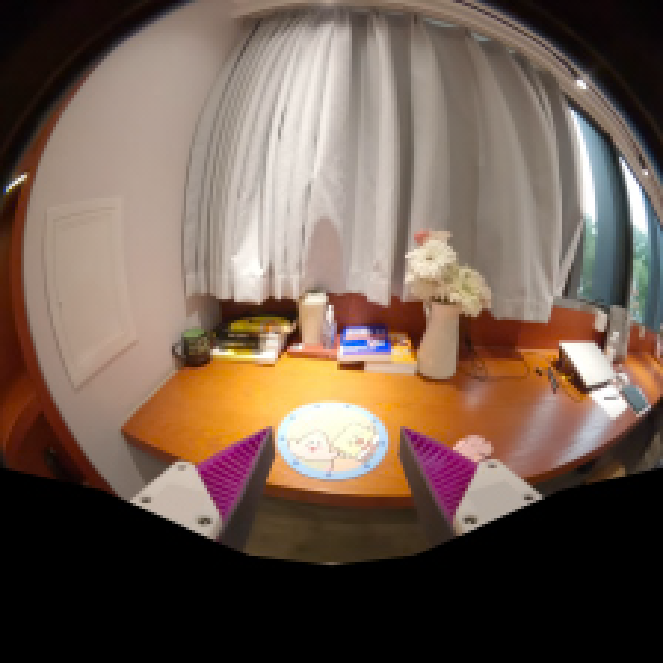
Query: Are the camera and the wooden desk at (208, 415) less than 700 mm apart? True or false?
Result: true
Query: Can you tell how far point (321, 202) is from the camera? Reply in plain English.
Result: The camera is separated from point (321, 202) by 621 mm.
Query: Say the depth of the round mat. Reply in plain English.
Result: The round mat is at a depth of 456 mm.
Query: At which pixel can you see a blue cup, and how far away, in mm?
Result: I can't tell, because I don't see any blue cup.
Query: Give the pixel coordinates of the blue book.
Result: (374, 350)
